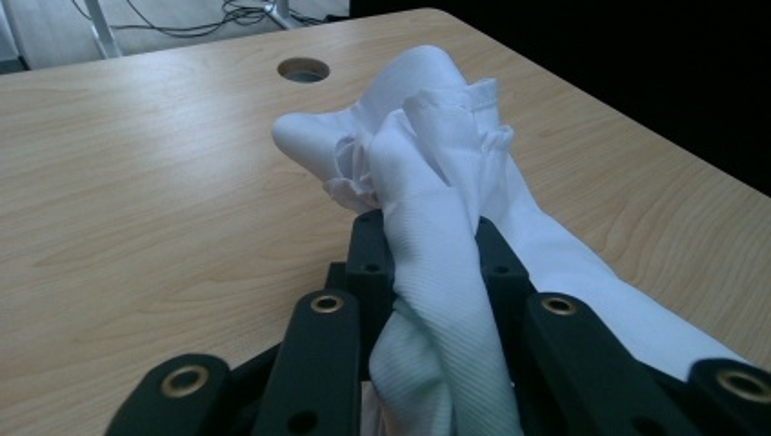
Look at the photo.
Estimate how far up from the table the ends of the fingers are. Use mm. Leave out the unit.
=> 105
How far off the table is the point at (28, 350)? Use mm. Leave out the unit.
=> 0
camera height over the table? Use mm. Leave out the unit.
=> 190
